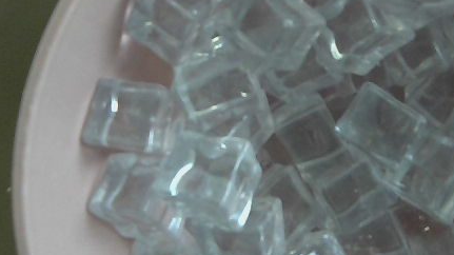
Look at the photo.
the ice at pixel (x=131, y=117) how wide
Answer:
3 cm
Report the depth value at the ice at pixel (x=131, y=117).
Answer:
14 cm
